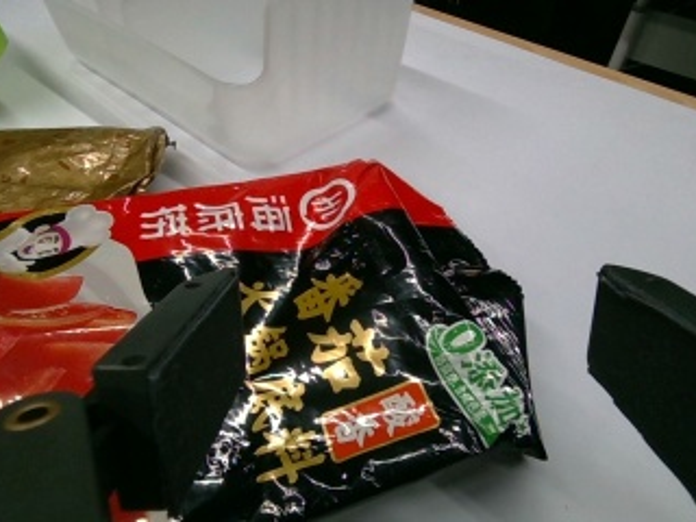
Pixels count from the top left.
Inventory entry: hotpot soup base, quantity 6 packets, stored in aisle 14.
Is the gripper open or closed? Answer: The gripper is open.
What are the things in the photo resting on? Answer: A white tabletop
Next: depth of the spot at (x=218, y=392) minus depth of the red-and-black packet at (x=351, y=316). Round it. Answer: -7 centimetres
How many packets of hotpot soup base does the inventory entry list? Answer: The entry lists 6 packets of hotpot soup base.
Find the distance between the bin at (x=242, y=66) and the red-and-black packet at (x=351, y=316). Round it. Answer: 26 centimetres
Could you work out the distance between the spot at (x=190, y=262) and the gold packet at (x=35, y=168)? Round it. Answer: 10 centimetres
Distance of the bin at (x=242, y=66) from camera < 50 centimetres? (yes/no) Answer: Yes
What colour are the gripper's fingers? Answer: Black
